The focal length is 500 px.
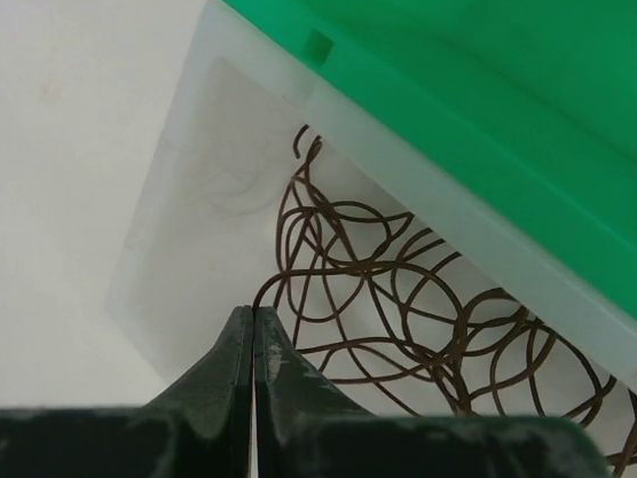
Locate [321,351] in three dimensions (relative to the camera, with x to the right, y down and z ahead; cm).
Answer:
(0.1, 5.1, 22.7)

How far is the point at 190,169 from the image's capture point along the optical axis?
147 mm

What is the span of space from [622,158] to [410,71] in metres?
0.078

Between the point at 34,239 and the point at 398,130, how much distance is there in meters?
0.338

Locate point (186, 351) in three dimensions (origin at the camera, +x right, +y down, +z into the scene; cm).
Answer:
(-5.2, 4.4, 18.7)

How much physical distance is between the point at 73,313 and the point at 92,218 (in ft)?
0.293

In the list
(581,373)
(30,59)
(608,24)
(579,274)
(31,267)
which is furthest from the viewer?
(31,267)

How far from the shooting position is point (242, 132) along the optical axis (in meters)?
0.158

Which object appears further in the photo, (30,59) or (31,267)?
(31,267)

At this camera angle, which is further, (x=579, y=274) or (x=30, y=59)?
(x=30, y=59)

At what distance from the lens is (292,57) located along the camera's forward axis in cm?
11.2

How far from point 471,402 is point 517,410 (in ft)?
0.052

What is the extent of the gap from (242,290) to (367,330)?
65 millimetres

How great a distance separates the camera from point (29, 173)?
33.1 centimetres

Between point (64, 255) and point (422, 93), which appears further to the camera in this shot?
point (64, 255)

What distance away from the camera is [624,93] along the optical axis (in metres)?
0.148

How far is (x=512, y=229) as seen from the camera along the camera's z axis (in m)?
0.097

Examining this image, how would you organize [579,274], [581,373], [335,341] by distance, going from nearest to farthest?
[579,274]
[581,373]
[335,341]

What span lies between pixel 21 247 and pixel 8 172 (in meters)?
0.060

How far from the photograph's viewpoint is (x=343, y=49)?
105 millimetres

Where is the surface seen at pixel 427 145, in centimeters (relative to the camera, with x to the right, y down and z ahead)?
(2.1, -1.8, 10.1)

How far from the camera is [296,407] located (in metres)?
0.075

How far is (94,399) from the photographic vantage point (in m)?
0.365
